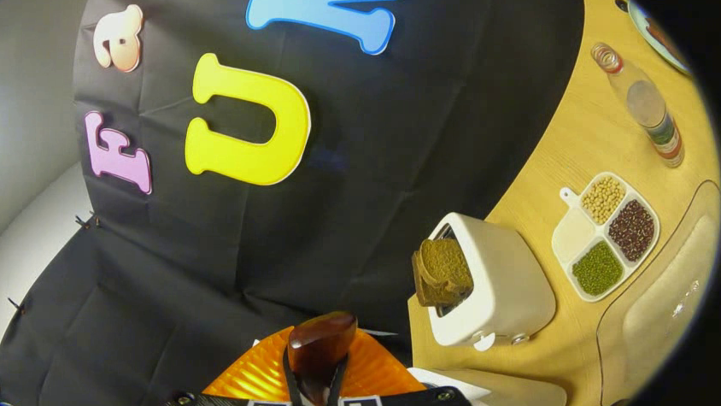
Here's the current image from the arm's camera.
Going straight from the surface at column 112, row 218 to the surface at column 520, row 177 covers 1177 millimeters.
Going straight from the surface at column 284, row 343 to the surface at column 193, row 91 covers 663 millimeters.
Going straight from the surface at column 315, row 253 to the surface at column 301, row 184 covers 221 millimeters.
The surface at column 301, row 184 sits 637 millimeters from the camera.
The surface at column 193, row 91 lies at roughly 517 millimeters from the camera.
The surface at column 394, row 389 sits 78 millimeters from the camera.
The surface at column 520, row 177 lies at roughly 526 millimeters from the camera.
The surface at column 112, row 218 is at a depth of 635 millimeters.
